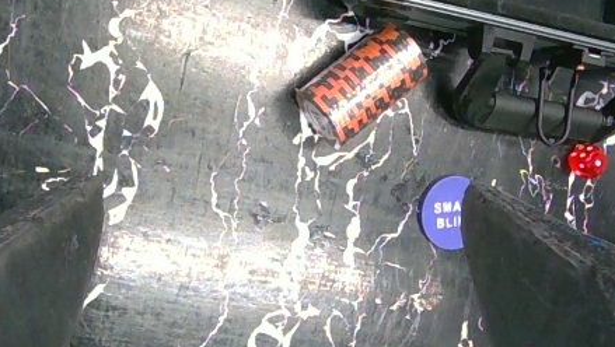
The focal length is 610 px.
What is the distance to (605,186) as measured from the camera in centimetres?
44.1

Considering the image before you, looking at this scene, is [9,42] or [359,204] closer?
[9,42]

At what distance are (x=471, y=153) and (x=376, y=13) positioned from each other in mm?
121

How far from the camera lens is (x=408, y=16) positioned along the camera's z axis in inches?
13.03

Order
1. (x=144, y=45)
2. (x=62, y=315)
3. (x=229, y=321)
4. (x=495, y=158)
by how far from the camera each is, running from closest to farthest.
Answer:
(x=62, y=315)
(x=144, y=45)
(x=229, y=321)
(x=495, y=158)

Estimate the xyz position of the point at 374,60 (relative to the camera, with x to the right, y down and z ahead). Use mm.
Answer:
(36, -61, 325)

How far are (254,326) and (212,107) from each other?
129 mm

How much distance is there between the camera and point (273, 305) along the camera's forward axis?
360mm

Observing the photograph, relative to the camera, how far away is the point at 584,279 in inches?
3.62

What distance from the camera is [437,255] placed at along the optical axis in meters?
0.397

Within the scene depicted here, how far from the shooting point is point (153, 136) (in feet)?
1.062

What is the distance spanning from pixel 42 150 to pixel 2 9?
7.3 centimetres

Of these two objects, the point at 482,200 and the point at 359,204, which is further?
the point at 359,204

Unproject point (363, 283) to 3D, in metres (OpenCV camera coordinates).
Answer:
(0.034, 0.067, 0.380)

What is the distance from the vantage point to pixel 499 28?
1.101ft

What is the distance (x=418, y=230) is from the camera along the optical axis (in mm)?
389

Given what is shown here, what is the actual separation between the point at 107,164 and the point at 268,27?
11.7 cm

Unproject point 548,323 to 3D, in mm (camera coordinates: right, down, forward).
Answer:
(40, 25, 105)

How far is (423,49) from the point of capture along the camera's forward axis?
14.81 inches

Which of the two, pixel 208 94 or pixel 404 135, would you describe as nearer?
pixel 208 94

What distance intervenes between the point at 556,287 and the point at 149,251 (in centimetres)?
26.2

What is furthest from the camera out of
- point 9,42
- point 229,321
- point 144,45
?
point 229,321

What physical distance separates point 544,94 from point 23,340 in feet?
1.222
